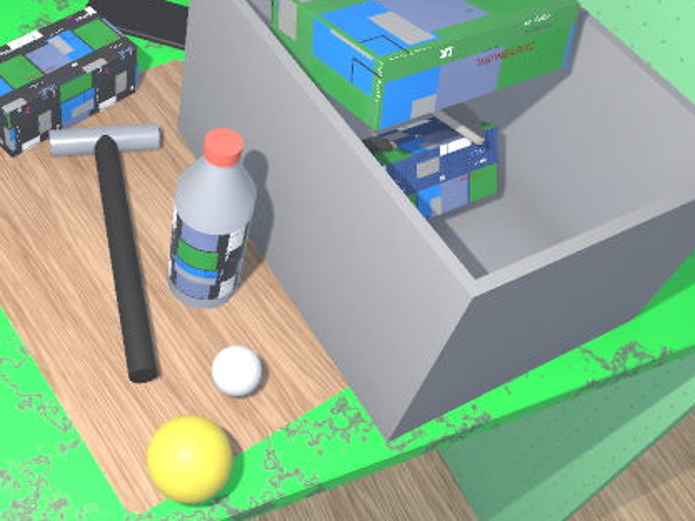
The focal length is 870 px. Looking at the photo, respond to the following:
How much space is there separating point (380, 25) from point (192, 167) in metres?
0.191

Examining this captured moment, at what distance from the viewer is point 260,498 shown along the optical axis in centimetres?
69.7

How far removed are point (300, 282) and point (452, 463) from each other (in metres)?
0.937

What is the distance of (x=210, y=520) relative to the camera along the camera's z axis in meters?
0.677

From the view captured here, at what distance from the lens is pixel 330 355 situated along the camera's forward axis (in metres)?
0.786

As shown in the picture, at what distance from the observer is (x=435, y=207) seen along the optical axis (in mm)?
869

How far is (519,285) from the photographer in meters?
0.614

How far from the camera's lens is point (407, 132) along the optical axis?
0.881 metres

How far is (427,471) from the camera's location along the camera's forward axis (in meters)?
1.629

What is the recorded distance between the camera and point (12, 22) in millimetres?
963

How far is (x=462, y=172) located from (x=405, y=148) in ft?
0.220

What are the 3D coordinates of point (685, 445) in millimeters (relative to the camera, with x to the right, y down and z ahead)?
(646, 355, 1793)

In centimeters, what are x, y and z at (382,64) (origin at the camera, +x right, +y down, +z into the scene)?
(2.6, -14.9, 66.3)

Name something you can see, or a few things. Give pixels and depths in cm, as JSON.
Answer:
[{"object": "hammer", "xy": [119, 230], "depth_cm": 78.9}, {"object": "ball", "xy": [237, 370], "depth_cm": 71.4}, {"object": "bottle", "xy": [210, 223], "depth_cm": 69.2}]
